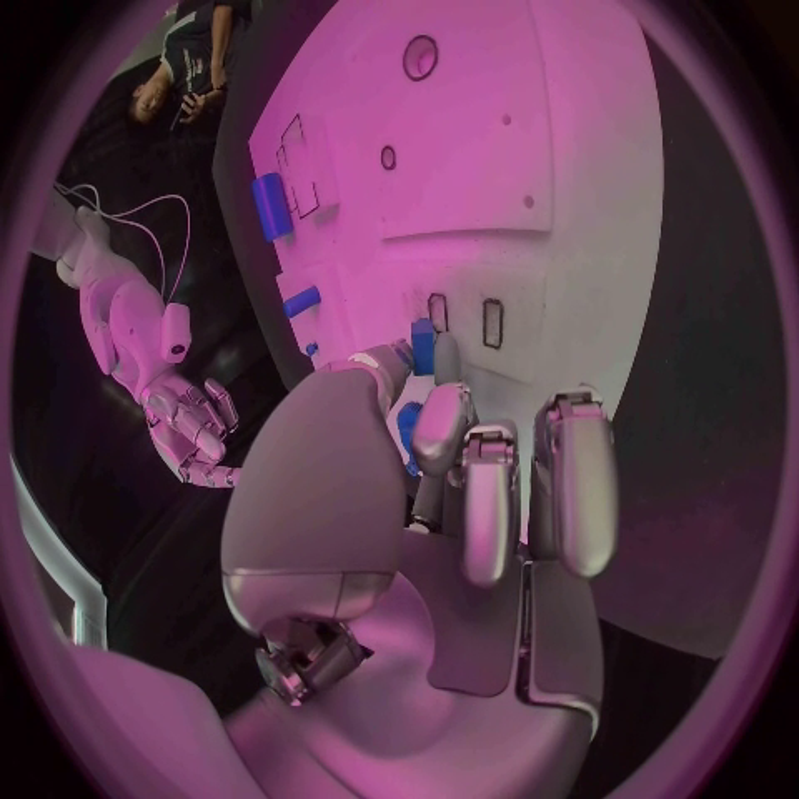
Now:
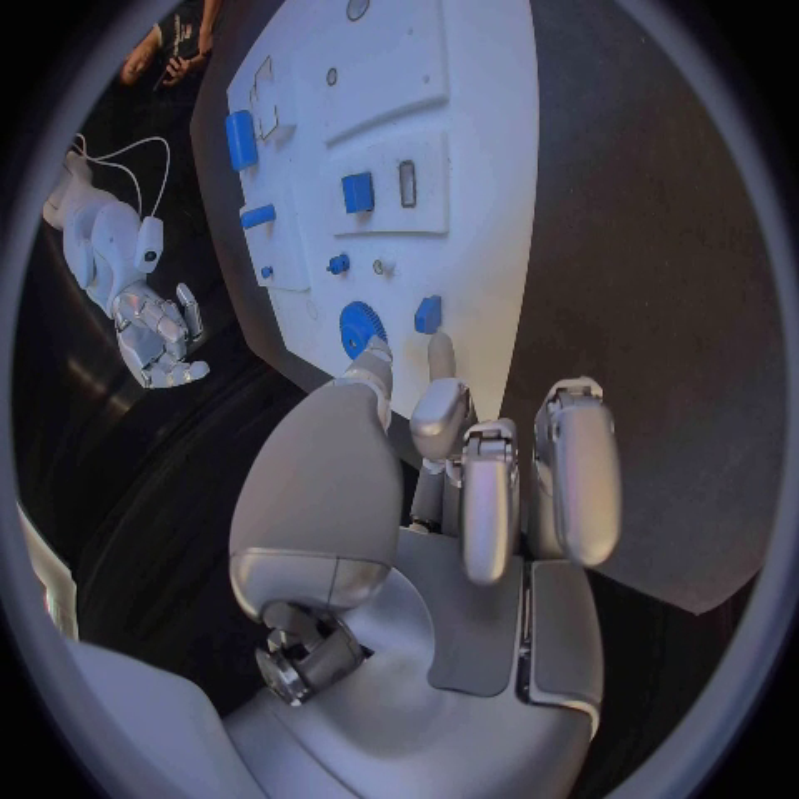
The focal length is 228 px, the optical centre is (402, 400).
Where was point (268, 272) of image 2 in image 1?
[313, 348]
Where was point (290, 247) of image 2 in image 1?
[339, 334]
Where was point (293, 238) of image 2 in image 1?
[343, 327]
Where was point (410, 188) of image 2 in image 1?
[495, 329]
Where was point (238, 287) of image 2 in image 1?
[276, 339]
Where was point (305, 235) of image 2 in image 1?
[356, 326]
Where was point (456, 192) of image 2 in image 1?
[549, 345]
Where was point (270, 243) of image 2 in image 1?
[314, 323]
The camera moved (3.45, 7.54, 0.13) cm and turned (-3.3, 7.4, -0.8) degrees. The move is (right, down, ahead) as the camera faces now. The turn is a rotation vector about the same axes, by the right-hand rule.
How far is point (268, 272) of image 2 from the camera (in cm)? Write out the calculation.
Same point in image 1: (313, 348)
Lens distortion: too large to triangulate
Depth by eye ~ 28.1 cm
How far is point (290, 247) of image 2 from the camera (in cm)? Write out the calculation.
Same point in image 1: (339, 334)
Lens distortion: too large to triangulate
Depth by eye ~ 23.7 cm
